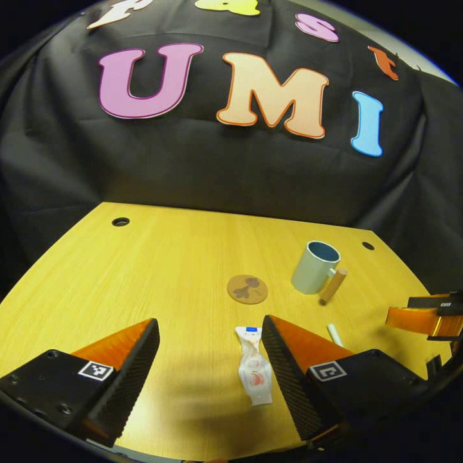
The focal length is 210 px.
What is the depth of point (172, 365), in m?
0.242
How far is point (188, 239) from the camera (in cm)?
53.8
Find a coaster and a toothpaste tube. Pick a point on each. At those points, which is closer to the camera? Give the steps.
Coaster: pixel (246, 287), depth ≈ 39.7 cm
Toothpaste tube: pixel (254, 367), depth ≈ 23.4 cm
Depths: 23.4 < 39.7
Closer: toothpaste tube
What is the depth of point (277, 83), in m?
0.390
